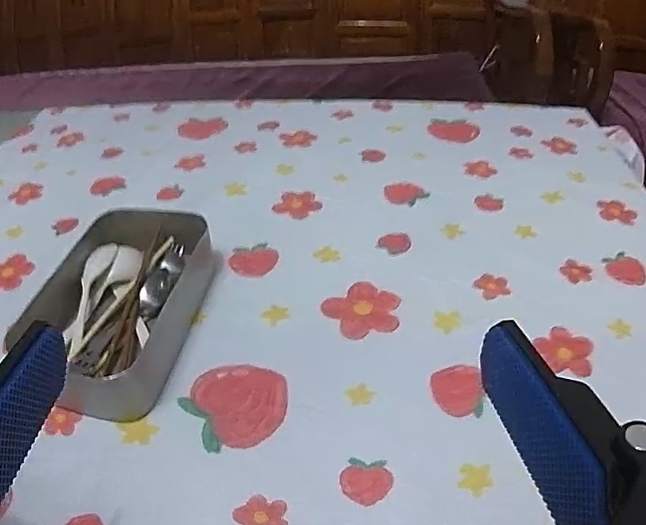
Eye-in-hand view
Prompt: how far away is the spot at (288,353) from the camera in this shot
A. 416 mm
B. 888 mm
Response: A

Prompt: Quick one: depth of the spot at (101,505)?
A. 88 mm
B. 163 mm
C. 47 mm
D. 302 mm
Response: D

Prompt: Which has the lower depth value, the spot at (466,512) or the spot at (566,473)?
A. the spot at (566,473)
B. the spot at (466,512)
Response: A

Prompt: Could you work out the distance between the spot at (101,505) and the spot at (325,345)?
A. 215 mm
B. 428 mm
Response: A

